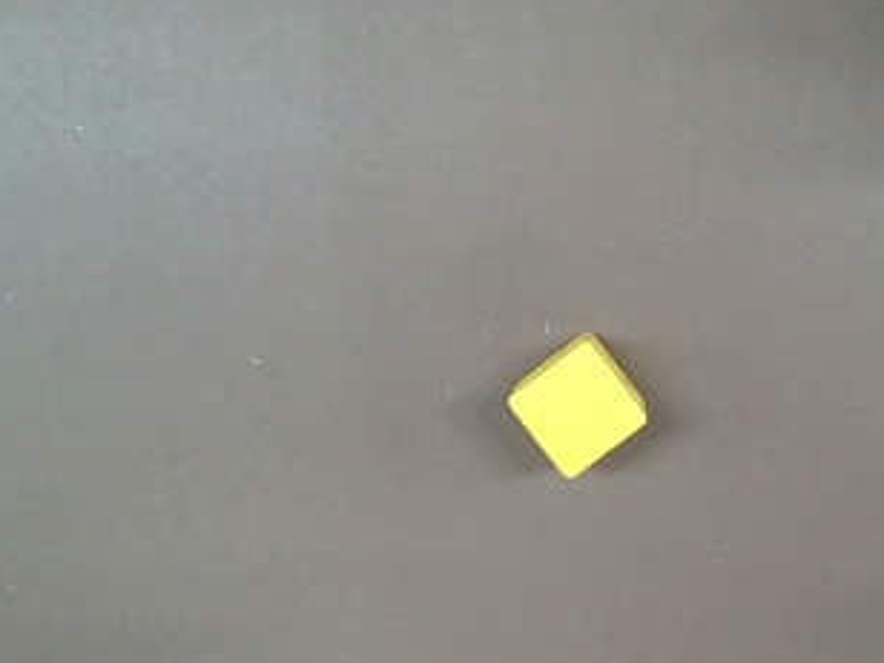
Is the block's width bigger than 0.02 m? Reply YES or NO. YES
